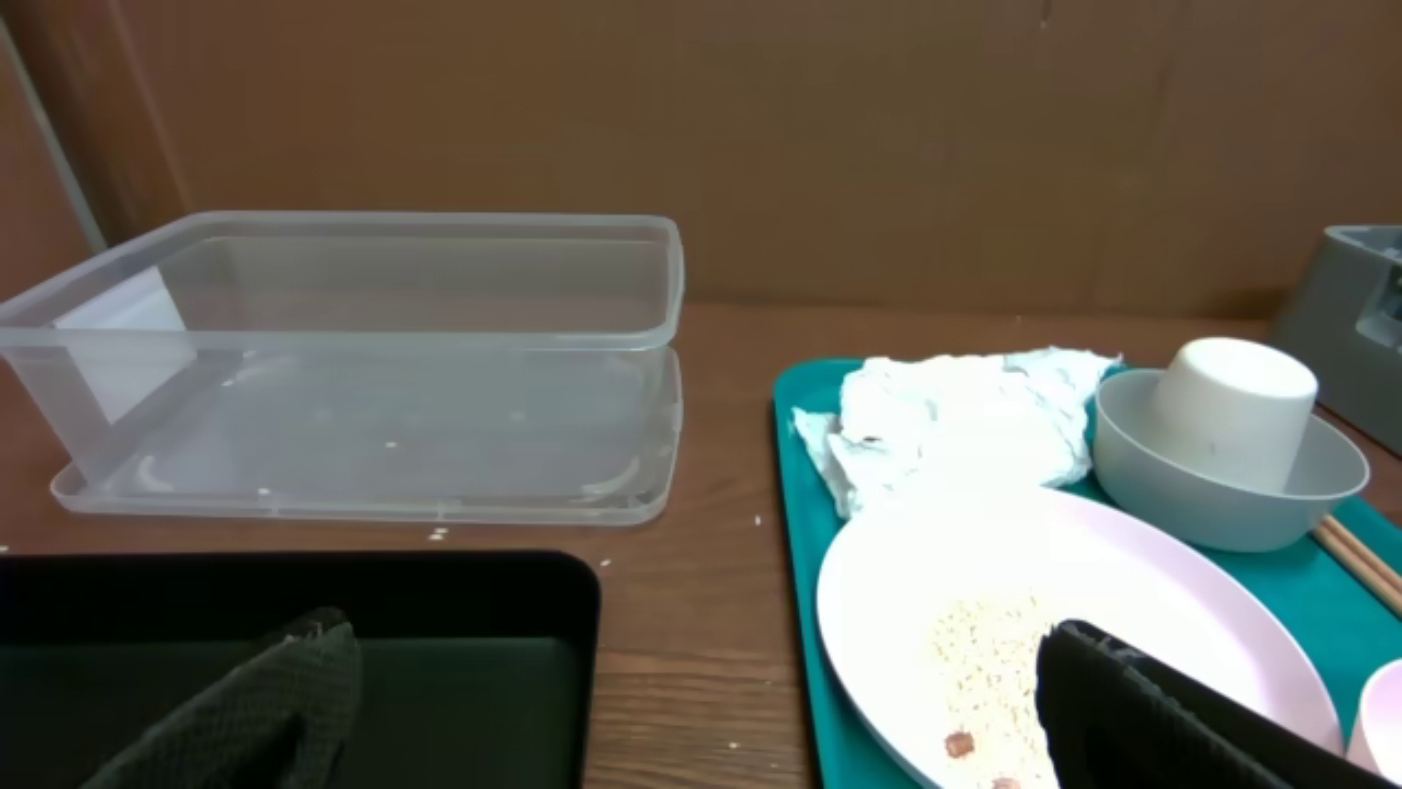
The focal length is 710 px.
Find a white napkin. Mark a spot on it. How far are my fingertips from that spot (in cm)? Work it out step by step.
Where the fingertips would meet: pixel (695, 649), depth ≈ 9.5 cm
White napkin: pixel (956, 419), depth ≈ 38.8 cm
Ahead = object depth - fingertip depth = 38.8 - 9.5 = 29.3 cm
Right of the fingertips ≈ 13.9 cm
Down from the fingertips ≈ -2.1 cm
Total distance = √(ahead² + right² + down²) = √(29.3² + 13.9² + (-2.1)²) = 32.5 cm
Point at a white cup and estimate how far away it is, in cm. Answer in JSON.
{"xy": [1234, 393], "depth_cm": 32.7}
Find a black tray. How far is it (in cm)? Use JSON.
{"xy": [128, 627], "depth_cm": 28.4}
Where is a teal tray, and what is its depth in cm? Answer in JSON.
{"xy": [1330, 612], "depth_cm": 31.9}
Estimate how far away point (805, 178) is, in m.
0.563
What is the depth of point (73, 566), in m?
0.270
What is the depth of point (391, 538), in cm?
34.8
